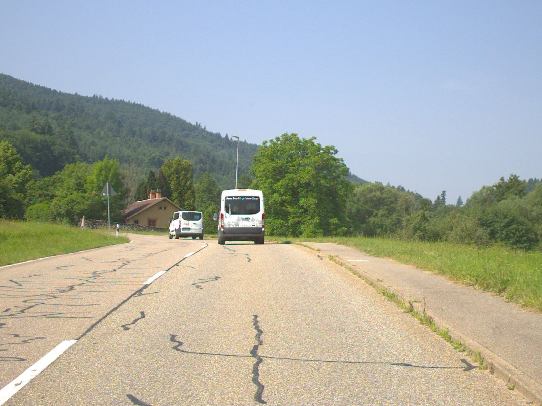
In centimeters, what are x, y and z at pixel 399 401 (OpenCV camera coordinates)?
(93, 143, 843)

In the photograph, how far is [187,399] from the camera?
27.8 ft

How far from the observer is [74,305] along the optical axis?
15411 mm

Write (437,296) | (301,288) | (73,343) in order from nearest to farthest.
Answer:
(73,343)
(437,296)
(301,288)

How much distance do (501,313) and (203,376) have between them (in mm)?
5644

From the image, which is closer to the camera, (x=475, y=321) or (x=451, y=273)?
(x=475, y=321)

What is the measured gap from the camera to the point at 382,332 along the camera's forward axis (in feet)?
41.4

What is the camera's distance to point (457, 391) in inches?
351

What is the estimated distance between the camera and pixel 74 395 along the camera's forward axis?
8.47 metres

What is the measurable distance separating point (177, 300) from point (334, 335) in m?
4.37

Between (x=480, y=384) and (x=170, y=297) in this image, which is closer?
(x=480, y=384)

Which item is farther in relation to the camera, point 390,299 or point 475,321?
point 390,299

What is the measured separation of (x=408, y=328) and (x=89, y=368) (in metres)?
4.38

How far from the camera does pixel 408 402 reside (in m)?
8.38

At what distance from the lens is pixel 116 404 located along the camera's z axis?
323 inches

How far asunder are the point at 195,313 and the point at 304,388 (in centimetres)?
575

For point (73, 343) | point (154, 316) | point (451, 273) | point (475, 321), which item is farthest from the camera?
point (451, 273)

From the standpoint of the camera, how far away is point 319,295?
17.2 metres

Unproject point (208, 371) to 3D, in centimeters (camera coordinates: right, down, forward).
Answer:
(-52, 141, 976)

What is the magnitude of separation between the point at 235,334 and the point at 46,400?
164 inches

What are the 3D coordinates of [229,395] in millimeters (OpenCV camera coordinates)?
(-303, 1401, 8492)

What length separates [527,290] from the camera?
15.7 metres

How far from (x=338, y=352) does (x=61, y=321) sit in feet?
13.0
